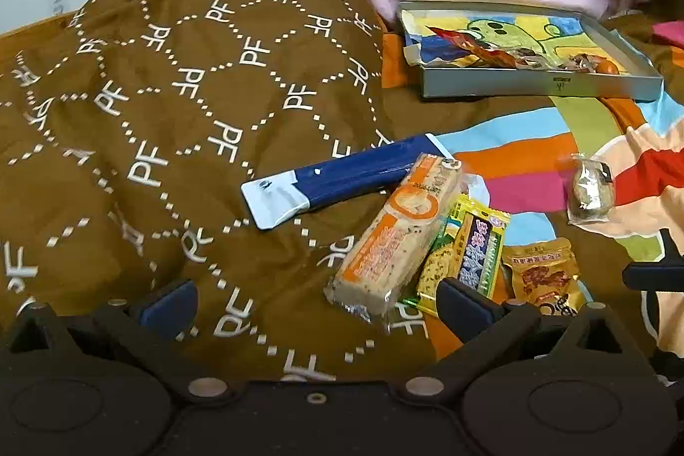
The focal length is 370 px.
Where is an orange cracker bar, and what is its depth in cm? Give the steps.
Position in the image: (394, 234)
Edge pixels: (374, 218), (427, 253)
Apparent size = √((427 − 374)² + (253 − 218)²) = 64 px
True size ≈ 4.0 cm
Distance = focal length × true size ÷ apparent size = 370 × 4.0 ÷ 64 = 23.1 cm
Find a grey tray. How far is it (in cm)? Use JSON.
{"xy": [540, 87], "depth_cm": 35.0}
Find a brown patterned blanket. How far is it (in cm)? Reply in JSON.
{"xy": [155, 108], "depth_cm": 28.6}
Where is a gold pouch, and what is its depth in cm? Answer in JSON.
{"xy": [542, 278], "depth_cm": 22.6}
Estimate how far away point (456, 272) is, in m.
0.223
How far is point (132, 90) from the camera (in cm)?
28.2
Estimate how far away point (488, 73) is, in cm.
34.7
